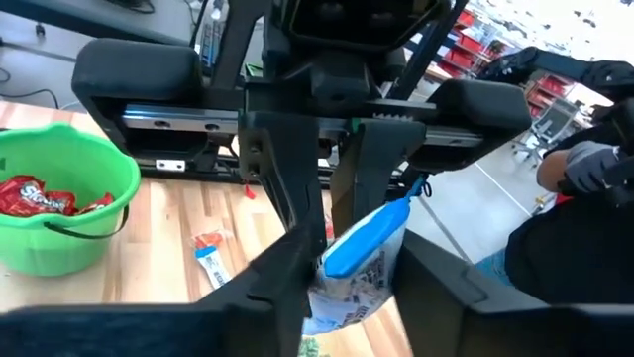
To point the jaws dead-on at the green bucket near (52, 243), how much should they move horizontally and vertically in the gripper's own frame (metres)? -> left: 0.295 metres; down: 0.121 metres
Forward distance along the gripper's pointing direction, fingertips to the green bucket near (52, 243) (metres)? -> about 0.197 metres
